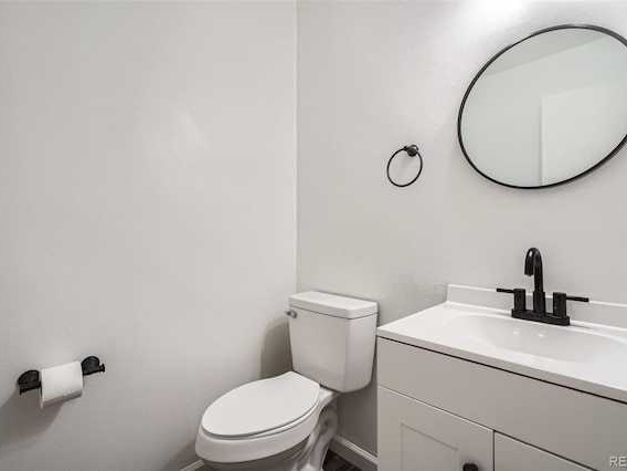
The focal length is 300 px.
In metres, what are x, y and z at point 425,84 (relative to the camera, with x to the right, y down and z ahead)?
(0.47, -0.63, 1.25)

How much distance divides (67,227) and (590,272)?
68.3 inches

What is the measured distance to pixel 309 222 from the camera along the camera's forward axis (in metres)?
1.75

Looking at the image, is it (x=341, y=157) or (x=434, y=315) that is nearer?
(x=434, y=315)

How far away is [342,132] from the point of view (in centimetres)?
157

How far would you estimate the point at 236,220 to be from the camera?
156 cm

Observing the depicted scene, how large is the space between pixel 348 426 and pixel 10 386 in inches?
53.8

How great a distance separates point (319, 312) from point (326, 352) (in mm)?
178

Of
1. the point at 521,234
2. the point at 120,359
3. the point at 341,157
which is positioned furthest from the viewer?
the point at 341,157

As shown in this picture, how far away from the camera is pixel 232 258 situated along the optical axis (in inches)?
60.8

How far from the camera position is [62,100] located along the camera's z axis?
1109mm

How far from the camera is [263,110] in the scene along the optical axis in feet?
5.43

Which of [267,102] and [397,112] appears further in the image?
[267,102]

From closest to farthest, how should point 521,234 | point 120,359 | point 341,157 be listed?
1. point 521,234
2. point 120,359
3. point 341,157

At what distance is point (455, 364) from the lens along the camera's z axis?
732mm

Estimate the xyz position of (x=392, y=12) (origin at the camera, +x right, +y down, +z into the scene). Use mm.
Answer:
(359, -1005, 1361)

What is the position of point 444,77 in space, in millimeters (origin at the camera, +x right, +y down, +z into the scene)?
(526, -630, 1197)

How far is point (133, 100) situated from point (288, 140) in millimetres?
780

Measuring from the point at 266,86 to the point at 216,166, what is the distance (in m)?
0.55

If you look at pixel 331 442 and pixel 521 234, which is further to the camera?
pixel 331 442

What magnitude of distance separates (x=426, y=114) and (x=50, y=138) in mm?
1395

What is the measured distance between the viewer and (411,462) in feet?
2.70

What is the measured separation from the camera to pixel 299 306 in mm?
1495
